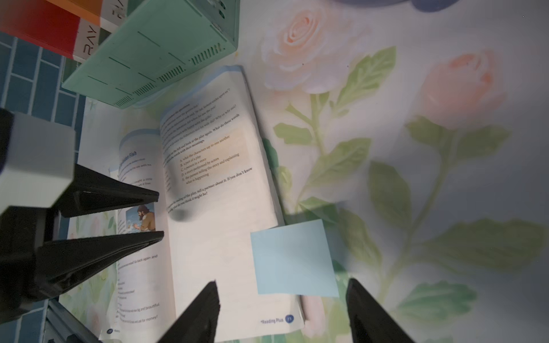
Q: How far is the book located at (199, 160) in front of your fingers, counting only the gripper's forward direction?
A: Estimated 153 mm.
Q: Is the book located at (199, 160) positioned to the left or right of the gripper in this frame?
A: Pretty sure it's left.
